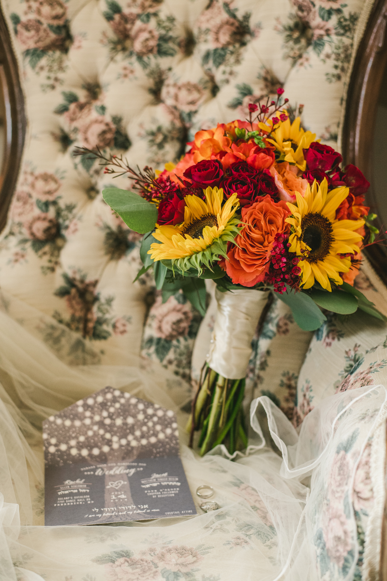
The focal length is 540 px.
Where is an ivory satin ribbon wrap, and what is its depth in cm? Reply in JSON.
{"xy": [234, 330], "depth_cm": 64.7}
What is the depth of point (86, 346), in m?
0.821
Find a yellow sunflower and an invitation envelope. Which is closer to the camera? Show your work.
Yellow sunflower: pixel (322, 235), depth ≈ 56.4 cm
Invitation envelope: pixel (113, 462), depth ≈ 65.2 cm
Comparison: 56.4 < 65.2
Closer to the camera: yellow sunflower
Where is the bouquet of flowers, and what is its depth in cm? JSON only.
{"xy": [249, 239], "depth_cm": 53.0}
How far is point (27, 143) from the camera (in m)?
0.819
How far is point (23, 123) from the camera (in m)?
0.827
